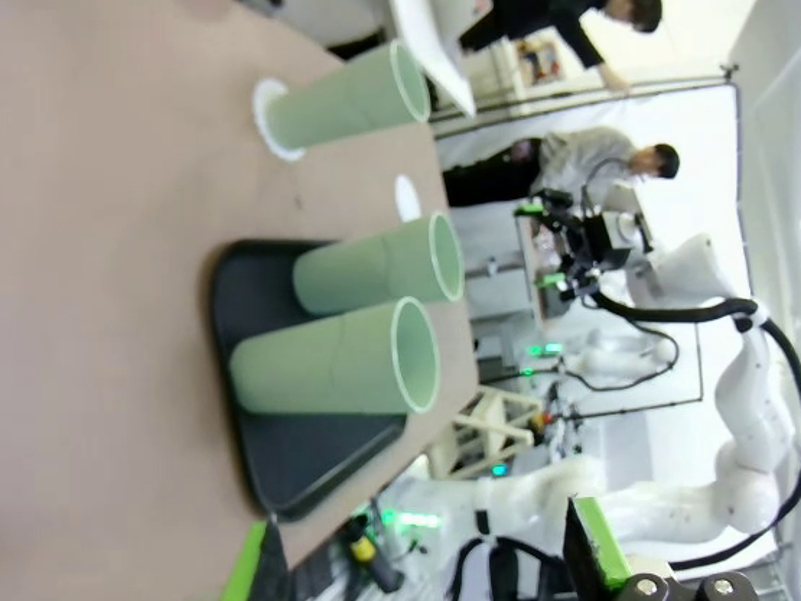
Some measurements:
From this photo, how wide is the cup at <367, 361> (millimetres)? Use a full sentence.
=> The true width of the cup at <367, 361> is 72 millimetres.
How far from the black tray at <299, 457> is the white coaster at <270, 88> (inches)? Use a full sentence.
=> Going straight from the white coaster at <270, 88> to the black tray at <299, 457> covers 15.7 inches.
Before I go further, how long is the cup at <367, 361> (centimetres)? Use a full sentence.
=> The real-world length of the cup at <367, 361> comes to approximately 17.1 centimetres.
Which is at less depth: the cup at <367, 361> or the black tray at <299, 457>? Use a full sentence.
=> Of the cup at <367, 361> and the black tray at <299, 457>, nearest the camera position is the cup.
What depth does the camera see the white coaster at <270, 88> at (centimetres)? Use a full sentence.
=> The white coaster at <270, 88> is at a depth of 54.1 centimetres.
